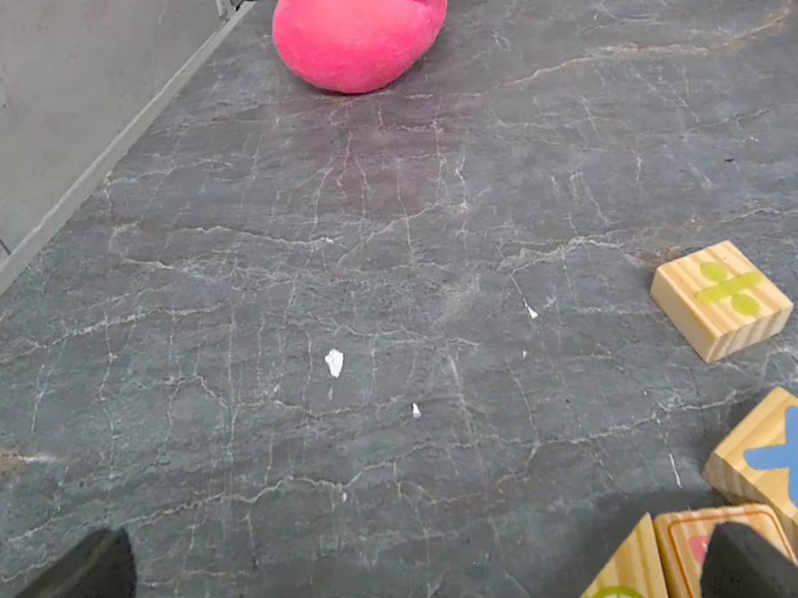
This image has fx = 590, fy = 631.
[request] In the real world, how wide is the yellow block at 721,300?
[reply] I'd put it at 1.3 inches.
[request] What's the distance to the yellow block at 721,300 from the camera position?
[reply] 7.4 inches.
